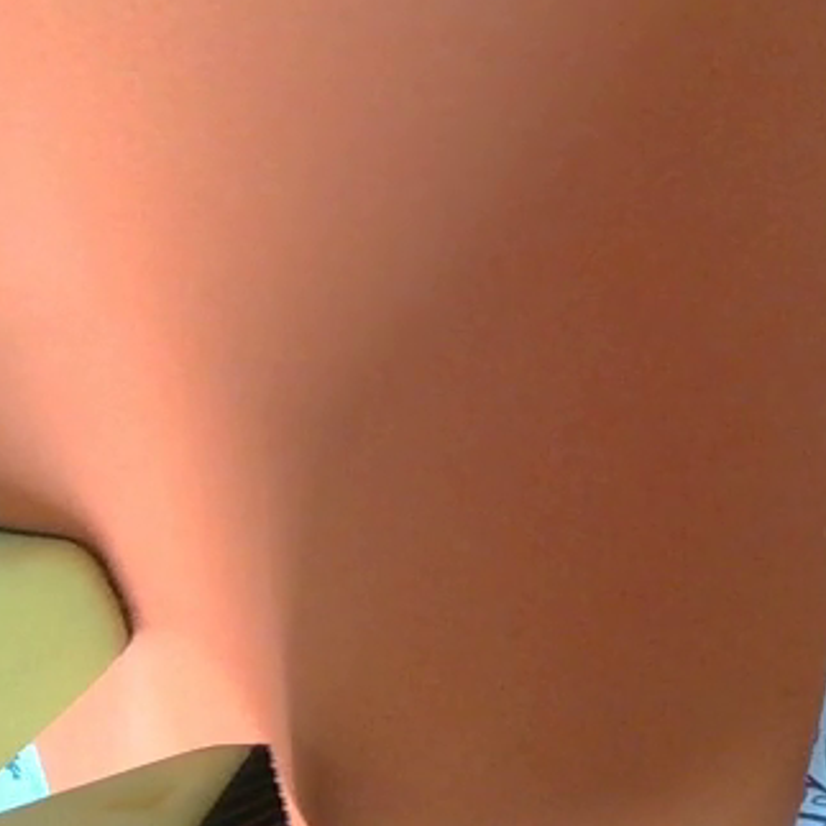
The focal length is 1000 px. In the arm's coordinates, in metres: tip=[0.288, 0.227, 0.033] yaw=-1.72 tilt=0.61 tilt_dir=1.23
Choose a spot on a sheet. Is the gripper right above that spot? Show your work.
Sheet: at (507, 303)
Spot straight below the gripper: (597, 762)
Gap right in the picture: about -0.007 m
Gap up in the picture: about 0.045 m
Picture right, in the arm's axes = (cos(yaw), sin(yaw)) = (cos(-1.72), sin(-1.72)) = (-0.149, -0.989)
Picture up, in the arm's axes = (-sin(yaw), cos(yaw)) = (0.989, -0.149)
Move = gap right * picture right + gap up * picture up = -0.007 * (-0.149, -0.989) + 0.045 * (0.989, -0.149) = (0.046, 0.000) m
Goal = tip + move = (0.288, 0.227) + (0.046, 0.000) = (0.334, 0.227) m
Distance to move = sqrt(0.046^2 + 0.000^2) = 0.046 m
Lined up (within 0.02 m)? 0.046 >= 0.02, so no
